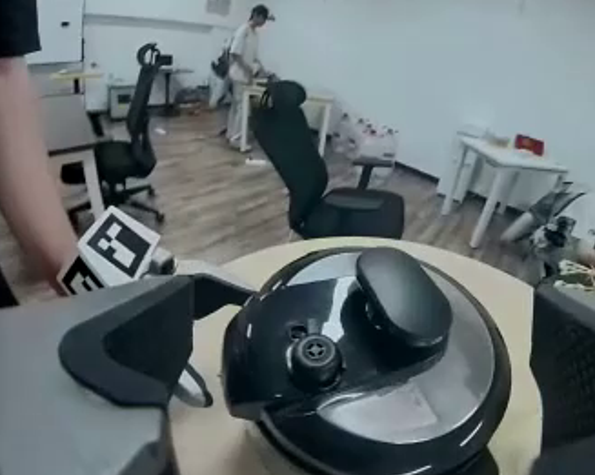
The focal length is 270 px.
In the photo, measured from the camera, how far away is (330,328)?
0.743ft

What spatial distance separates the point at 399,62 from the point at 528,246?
8.078 ft

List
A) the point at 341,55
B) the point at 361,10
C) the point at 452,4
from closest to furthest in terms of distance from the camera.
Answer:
the point at 452,4 < the point at 361,10 < the point at 341,55

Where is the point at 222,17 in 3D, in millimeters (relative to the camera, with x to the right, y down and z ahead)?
(-1545, -3752, 3904)

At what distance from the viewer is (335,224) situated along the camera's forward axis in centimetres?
121.7

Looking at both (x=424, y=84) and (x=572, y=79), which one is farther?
(x=424, y=84)

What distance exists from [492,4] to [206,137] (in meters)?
3.738

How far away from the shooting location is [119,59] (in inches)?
132.83

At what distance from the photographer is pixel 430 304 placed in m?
0.200

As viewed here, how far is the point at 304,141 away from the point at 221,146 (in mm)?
2084

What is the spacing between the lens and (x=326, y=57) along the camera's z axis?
3.301 meters

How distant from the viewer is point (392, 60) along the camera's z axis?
2.654m

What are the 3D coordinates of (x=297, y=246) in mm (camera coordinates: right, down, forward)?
(-1, 23, 707)

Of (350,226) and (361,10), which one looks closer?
(350,226)

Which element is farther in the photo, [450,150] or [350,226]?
[450,150]

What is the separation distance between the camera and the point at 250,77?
287.9cm

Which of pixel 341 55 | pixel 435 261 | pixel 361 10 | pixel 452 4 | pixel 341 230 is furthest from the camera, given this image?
pixel 341 55

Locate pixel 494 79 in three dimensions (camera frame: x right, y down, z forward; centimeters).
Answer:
(193.9, -150.3, 195.2)

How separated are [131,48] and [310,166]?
4.067 metres

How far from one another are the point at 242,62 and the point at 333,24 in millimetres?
1478

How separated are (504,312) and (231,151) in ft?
10.235

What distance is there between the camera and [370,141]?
270.7 centimetres

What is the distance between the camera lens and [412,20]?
89.25 inches
